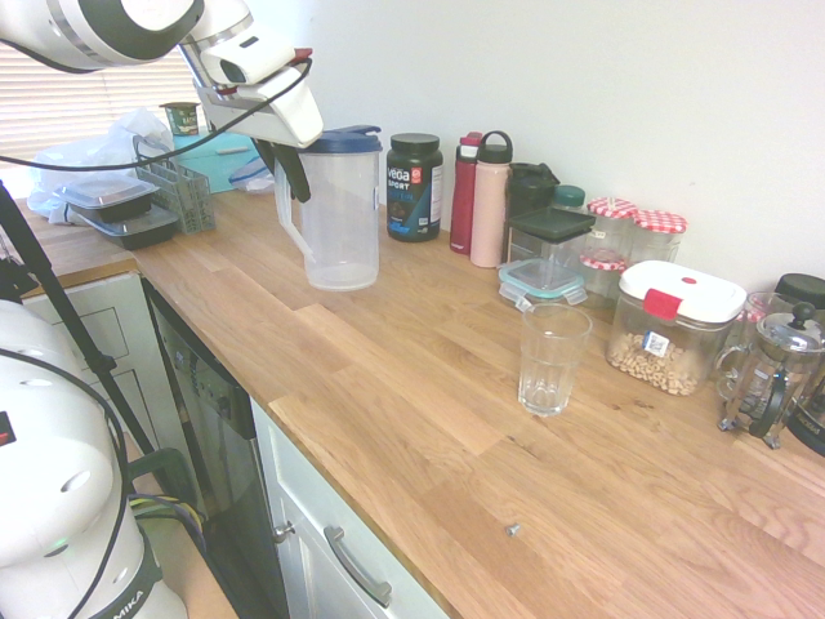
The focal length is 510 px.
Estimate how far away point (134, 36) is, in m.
0.425
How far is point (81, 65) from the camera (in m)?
0.477
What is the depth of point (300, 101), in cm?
53.2
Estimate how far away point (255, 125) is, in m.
0.590
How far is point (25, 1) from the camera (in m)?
0.433
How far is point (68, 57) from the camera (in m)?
0.466
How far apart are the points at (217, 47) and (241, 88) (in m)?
0.043
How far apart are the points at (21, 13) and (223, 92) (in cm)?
17.9
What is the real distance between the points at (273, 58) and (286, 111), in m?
0.050
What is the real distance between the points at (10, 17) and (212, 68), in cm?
16.4
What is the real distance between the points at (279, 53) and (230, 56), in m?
0.048
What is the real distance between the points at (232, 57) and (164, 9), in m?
0.085
